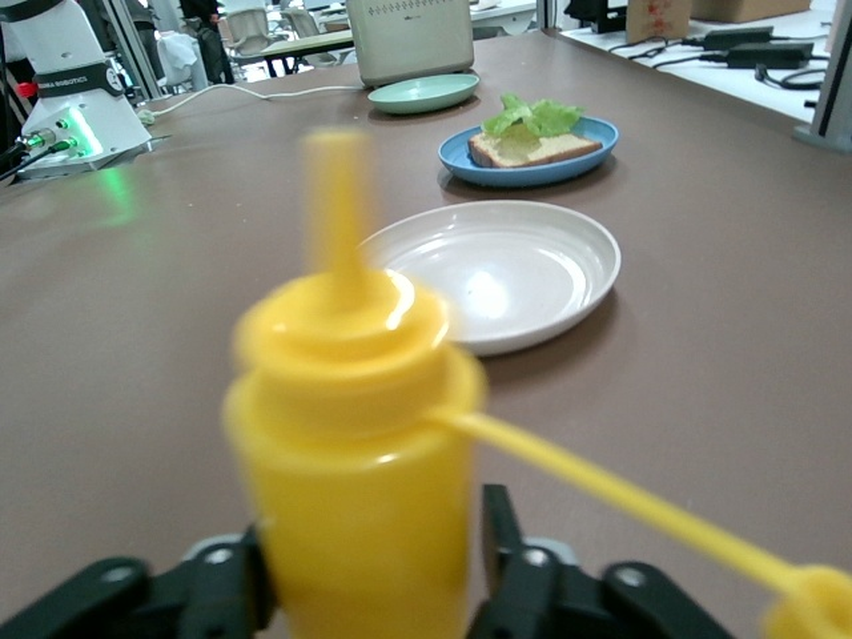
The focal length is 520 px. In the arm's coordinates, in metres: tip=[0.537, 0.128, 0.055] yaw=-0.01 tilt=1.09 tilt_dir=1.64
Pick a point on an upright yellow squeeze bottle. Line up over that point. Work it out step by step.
Upright yellow squeeze bottle: at (353, 453)
Going straight down, the gripper lands at: (395, 509)
Error right in the picture: about 0.004 m
Error up in the picture: about -0.029 m (measured parallel to the ground, though from here the point appears above the landing spot)
Picture right, in the arm's axes = (cos(yaw), sin(yaw)) = (cos(-0.01), sin(-0.01)) = (1.000, -0.010)
Picture up, in the arm's axes = (-sin(yaw), cos(yaw)) = (0.010, 1.000)
Move = error right * picture right + error up * picture up = 0.004 * (1.000, -0.010) + (-0.029) * (0.010, 1.000) = (0.004, -0.029) m
New position = tip + move = (0.537, 0.128) + (0.004, -0.029) = (0.541, 0.099) m
Length of the move = sqrt(0.004^2 + (-0.029)^2) = 0.029 m
Lined up to begin with (within 0.02 m)? 0.029 >= 0.02, so no
